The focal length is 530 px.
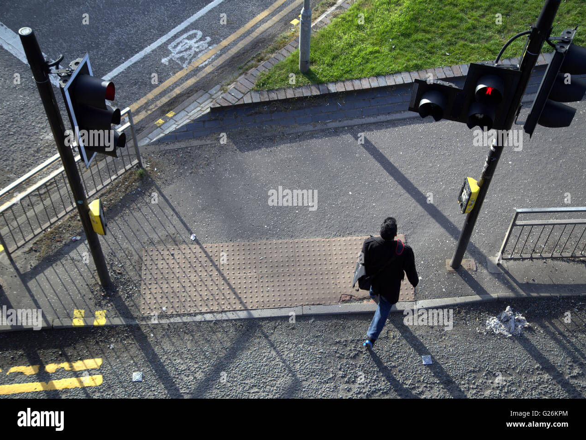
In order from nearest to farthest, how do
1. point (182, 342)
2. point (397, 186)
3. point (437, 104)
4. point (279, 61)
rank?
point (437, 104) < point (182, 342) < point (397, 186) < point (279, 61)

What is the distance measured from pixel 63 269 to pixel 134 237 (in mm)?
1075

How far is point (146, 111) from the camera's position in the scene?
9944 mm

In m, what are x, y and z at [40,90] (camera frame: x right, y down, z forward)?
(-2.47, -1.27, 5.18)

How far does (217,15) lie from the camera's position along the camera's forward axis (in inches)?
456

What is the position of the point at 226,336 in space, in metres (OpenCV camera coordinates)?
(-0.86, 1.52, 6.89)

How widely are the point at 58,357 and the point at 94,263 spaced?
1336 millimetres

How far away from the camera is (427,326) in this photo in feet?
23.0

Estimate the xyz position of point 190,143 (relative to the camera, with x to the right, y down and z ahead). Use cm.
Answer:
(-177, -132, 916)

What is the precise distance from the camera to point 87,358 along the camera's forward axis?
6.66m

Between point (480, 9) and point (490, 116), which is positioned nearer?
point (490, 116)

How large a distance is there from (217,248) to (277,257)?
897 mm

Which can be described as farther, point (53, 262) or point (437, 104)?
point (53, 262)

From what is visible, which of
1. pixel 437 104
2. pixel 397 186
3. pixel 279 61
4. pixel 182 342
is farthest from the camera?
pixel 279 61

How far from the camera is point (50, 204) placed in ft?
27.8

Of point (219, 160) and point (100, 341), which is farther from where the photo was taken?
point (219, 160)

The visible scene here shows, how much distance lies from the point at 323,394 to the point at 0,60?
906cm

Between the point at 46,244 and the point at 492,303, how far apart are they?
21.0 ft

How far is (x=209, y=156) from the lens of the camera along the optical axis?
896 centimetres

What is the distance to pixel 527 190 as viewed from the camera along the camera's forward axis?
8509 mm

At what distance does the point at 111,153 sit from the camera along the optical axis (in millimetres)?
5577

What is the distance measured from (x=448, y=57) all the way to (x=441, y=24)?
2.85 ft

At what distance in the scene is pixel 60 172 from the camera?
751 centimetres
